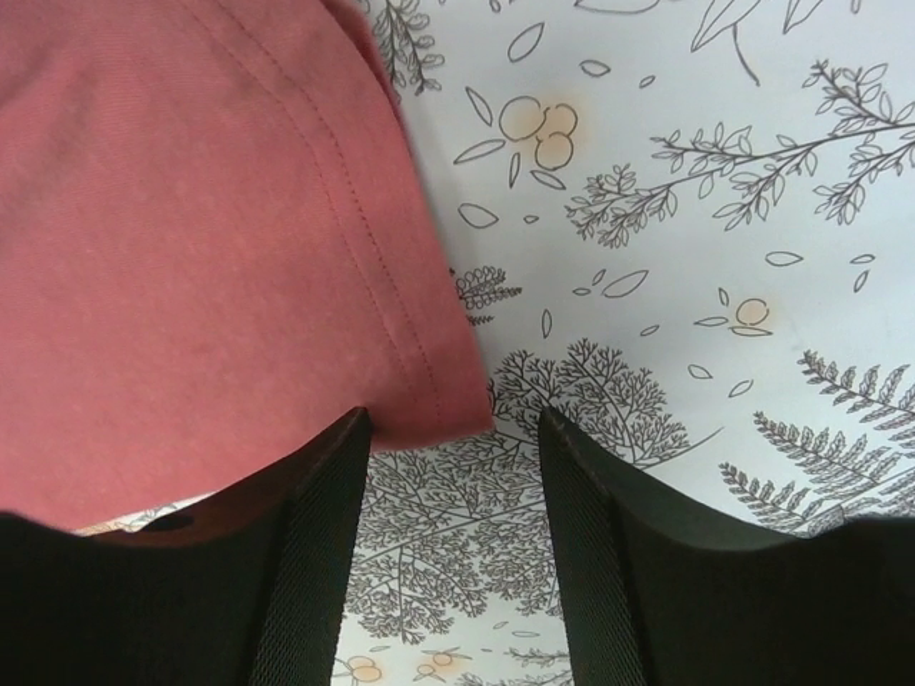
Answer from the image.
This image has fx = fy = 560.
Question: how much further forward from fingertips to the cloth at (223, 270)
Measure in centimeters.
Answer: 2.2 centimeters.

Question: Could you tell me how far to the left or right the cloth at (223, 270) is from the fingers? Measure in centimeters.
Answer: Left by 5.6 centimeters.

